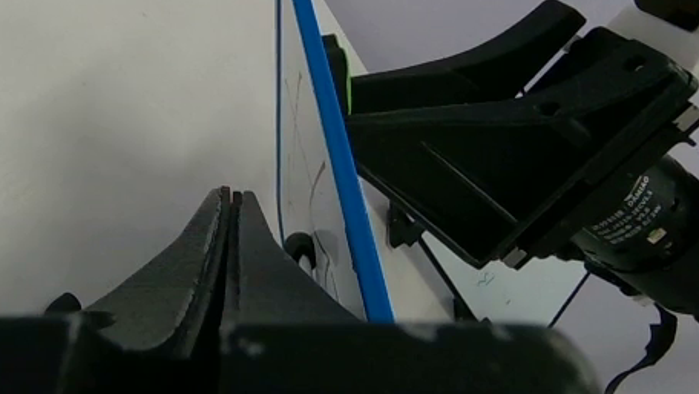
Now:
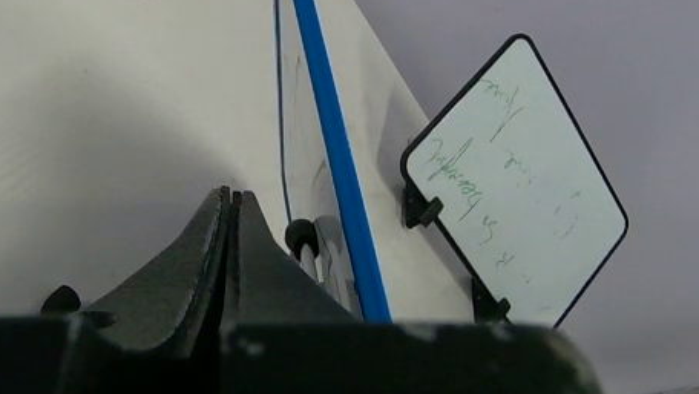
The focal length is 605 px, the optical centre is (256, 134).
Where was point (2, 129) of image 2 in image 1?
[6, 139]
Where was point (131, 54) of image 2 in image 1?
[128, 70]
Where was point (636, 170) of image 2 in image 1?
hidden
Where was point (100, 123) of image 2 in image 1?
[99, 136]
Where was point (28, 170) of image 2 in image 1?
[30, 180]
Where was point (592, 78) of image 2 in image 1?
hidden
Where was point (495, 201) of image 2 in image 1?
hidden
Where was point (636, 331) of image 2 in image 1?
[614, 353]
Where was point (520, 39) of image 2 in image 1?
hidden
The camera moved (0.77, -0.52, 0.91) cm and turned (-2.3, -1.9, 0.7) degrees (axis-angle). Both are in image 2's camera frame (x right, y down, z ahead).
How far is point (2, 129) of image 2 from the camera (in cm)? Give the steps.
In image 1: (6, 139)
Lens distortion: small
Without the rotation = (6, 139) rotated by (2.3, 1.9, -0.7) degrees = (29, 118)
Parallax in x = 29 - 2 = 27 px
Pixels from centre = 29 - 256 = -227 px
Depth = (focal length · move right - pixels from centre · move ahead) / parallax = (605 · 0.77 - (-227) · 0.91) / 27 = (465.85 - (-206.57)) / 27 = 672.42 / 27 = 24.9 cm
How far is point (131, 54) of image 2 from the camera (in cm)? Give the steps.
In image 1: (128, 70)
Lens distortion: small
Without the rotation = (128, 70) rotated by (2.3, 1.9, -0.7) degrees = (147, 47)
Parallax in x = 147 - 131 = 16 px
Pixels from centre = 147 - 256 = -109 px
Depth = (focal length · move right - pixels from centre · move ahead) / parallax = (605 · 0.77 - (-109) · 0.91) / 16 = (465.85 - (-99.19)) / 16 = 565.04 / 16 = 35.3 cm
